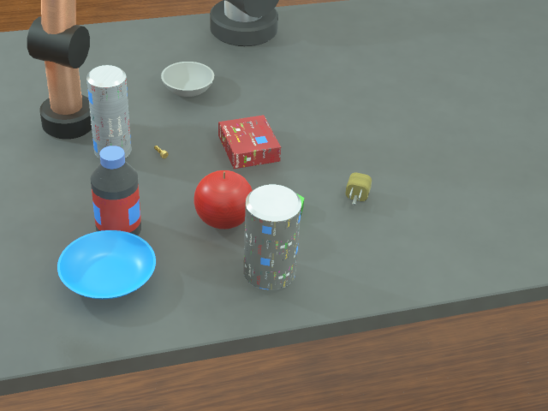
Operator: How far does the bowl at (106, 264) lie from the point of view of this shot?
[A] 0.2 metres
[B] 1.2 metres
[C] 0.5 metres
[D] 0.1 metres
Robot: B
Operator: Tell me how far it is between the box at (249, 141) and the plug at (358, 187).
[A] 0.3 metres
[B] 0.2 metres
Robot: B
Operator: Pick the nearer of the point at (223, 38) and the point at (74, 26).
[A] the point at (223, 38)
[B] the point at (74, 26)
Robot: B
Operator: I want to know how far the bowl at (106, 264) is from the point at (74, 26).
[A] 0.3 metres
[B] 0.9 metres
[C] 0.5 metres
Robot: A
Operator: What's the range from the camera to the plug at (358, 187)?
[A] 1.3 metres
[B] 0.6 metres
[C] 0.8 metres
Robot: A
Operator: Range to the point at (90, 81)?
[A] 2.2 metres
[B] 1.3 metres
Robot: B
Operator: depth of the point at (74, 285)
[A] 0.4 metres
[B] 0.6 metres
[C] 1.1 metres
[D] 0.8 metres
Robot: C
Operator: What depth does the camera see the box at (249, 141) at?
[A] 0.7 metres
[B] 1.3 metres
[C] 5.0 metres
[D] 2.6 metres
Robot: B
